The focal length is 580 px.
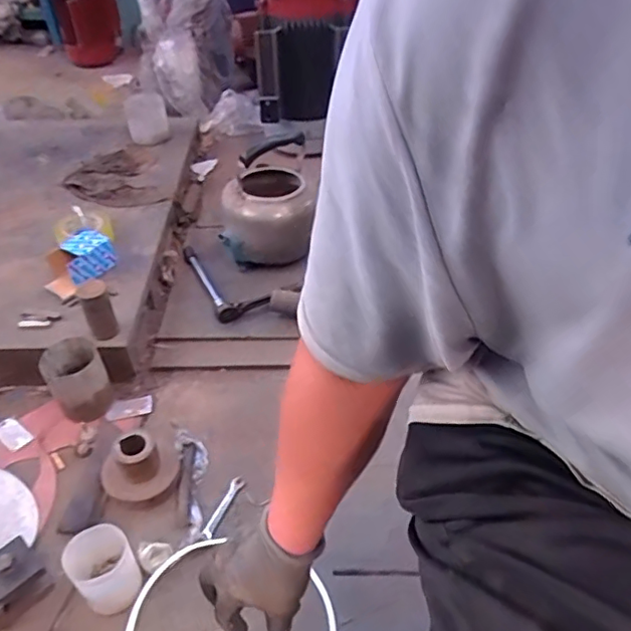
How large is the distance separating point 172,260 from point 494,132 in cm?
118.4

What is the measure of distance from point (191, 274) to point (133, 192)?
306mm

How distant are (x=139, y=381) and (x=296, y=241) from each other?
43.6 centimetres

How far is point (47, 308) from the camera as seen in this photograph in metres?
1.11

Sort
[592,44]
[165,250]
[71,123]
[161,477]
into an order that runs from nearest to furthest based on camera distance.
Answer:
1. [592,44]
2. [161,477]
3. [165,250]
4. [71,123]

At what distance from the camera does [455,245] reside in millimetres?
249

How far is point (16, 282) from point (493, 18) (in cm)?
122.1

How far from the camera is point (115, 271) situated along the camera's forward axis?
1.20 m

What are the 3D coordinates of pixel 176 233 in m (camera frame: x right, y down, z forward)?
(-0.354, -0.208, 1.466)

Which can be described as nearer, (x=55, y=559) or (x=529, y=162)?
(x=529, y=162)

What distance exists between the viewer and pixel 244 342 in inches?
44.96

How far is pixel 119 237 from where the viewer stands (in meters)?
1.26

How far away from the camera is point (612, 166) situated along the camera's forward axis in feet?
0.66

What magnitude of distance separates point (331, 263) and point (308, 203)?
0.89 meters

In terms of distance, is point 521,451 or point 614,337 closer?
point 614,337

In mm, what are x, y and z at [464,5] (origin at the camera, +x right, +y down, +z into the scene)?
(51, -106, 196)

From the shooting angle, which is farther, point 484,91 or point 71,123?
point 71,123

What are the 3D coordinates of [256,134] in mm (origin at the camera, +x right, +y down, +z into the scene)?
(-190, -586, 1862)

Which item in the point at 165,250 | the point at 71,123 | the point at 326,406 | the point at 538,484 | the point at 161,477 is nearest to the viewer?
the point at 538,484

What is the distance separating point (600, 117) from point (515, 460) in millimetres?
227

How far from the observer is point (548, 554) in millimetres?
314

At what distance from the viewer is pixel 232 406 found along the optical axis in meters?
1.03

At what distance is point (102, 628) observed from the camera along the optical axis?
0.76 metres
